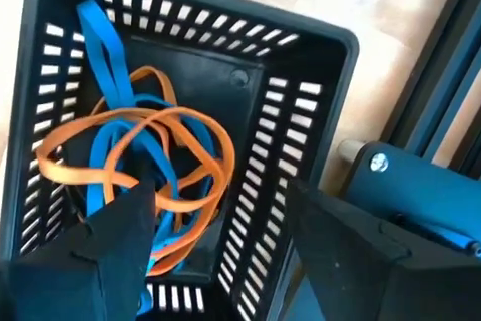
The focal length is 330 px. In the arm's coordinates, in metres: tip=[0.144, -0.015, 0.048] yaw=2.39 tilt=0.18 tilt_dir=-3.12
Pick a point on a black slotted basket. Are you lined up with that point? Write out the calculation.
Black slotted basket: pixel (277, 79)
Where the gripper would land: (207, 161)
Error right in the picture: about 0.037 m
Error up in the picture: about 0.036 m
Picture right, in the arm's axes = (cos(yaw), sin(yaw)) = (cos(2.39), sin(2.39)) = (-0.731, 0.683)
Picture up, in the arm's axes = (-sin(yaw), cos(yaw)) = (-0.683, -0.731)
Move = error right * picture right + error up * picture up = 0.037 * (-0.731, 0.683) + 0.036 * (-0.683, -0.731) = (-0.052, -0.001) m
New position = tip + move = (0.144, -0.015) + (-0.052, -0.001) = (0.092, -0.016) m
Distance to move = sqrt((-0.052)^2 + (-0.001)^2) = 0.052 m
Lined up (within 0.02 m)? 0.052 >= 0.02, so no
